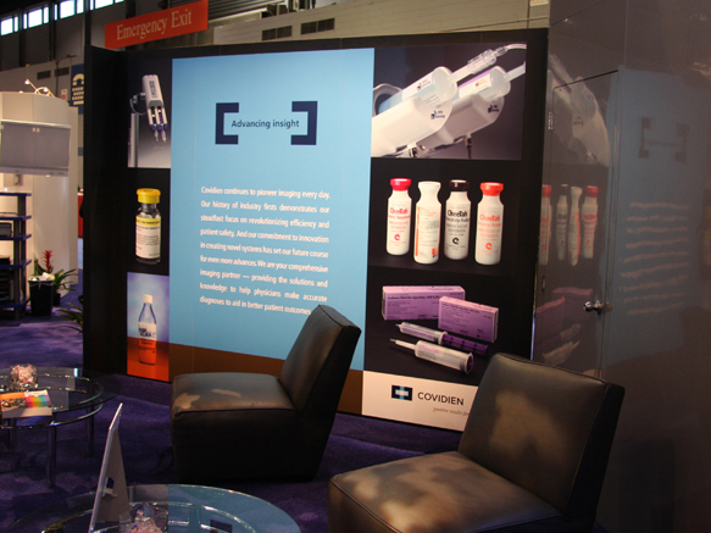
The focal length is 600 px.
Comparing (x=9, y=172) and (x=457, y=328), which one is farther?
(x=9, y=172)

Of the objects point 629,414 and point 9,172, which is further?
point 9,172

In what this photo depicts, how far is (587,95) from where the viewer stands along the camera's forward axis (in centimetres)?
270

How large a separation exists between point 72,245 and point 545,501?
25.6 feet

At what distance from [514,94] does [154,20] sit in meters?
4.66

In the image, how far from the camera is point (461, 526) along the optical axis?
68.4 inches

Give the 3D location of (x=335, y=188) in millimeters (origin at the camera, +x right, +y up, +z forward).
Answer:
(-121, 483, 3708)

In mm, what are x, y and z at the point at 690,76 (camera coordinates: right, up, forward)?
(1132, 643, 2033)

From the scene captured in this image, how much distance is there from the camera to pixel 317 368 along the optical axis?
9.03ft

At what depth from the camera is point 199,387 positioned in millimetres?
2914

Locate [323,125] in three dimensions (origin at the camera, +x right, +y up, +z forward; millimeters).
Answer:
(-197, 877, 3710)

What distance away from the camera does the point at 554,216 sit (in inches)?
119

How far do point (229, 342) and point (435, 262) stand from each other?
1.52 m

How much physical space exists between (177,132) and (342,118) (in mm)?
1218

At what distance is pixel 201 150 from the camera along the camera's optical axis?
13.2 ft

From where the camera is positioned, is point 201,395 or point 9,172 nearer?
point 201,395

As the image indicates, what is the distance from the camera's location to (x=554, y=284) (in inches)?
119

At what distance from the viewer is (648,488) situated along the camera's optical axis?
2.24 meters

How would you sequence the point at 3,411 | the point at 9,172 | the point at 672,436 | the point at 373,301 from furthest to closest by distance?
the point at 9,172
the point at 373,301
the point at 3,411
the point at 672,436

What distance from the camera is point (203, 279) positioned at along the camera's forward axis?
13.5 feet

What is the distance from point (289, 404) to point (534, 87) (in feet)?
7.04

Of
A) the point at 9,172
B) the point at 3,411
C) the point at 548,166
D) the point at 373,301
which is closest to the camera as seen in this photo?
the point at 3,411

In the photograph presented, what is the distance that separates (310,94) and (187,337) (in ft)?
6.09
